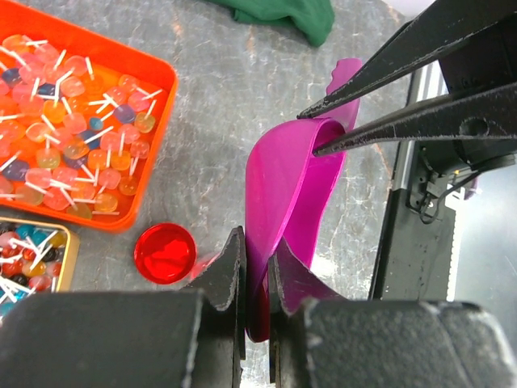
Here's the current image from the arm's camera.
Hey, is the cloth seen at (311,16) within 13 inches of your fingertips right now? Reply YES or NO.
NO

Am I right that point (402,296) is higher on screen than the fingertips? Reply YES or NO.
NO

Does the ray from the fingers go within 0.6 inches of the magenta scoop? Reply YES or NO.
NO

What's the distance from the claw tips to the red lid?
Approx. 9 inches

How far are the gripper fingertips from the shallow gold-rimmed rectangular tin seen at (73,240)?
Approx. 9 inches

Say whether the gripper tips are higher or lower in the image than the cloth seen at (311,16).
Lower

